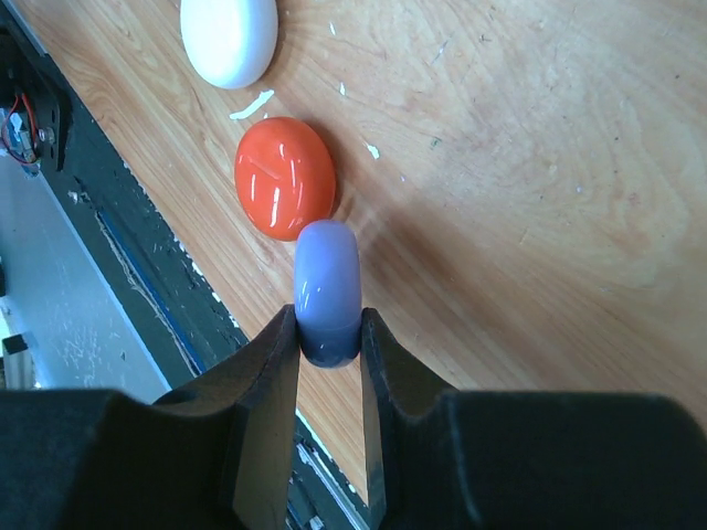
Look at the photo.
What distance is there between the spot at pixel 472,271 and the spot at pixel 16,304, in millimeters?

724

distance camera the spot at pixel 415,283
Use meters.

0.158

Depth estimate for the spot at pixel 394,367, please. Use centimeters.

9.3

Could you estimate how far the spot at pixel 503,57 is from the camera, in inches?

4.7

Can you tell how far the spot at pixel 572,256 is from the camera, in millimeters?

121

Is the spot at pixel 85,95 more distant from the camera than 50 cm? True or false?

False.

